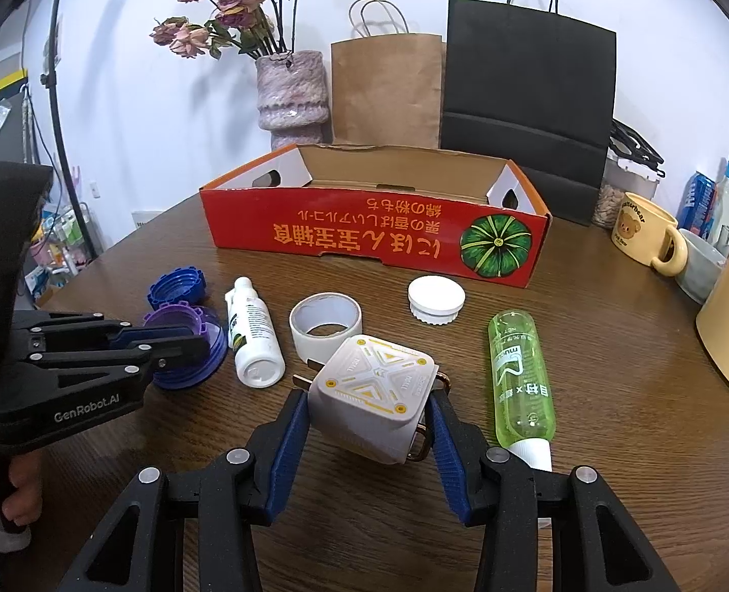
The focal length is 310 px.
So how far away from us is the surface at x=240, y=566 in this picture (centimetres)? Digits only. 3.6
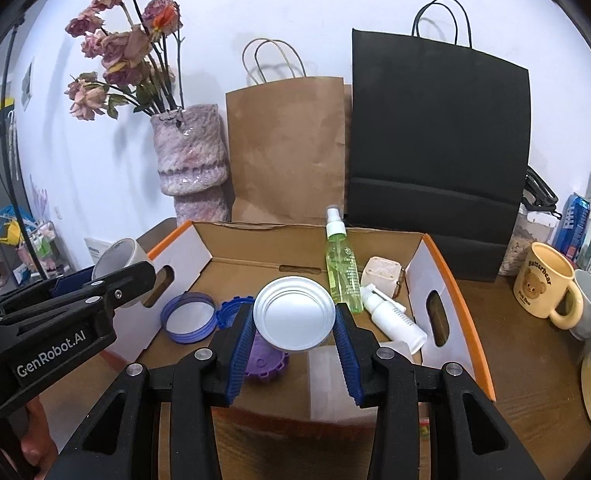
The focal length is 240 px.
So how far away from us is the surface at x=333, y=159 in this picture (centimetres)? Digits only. 32.1
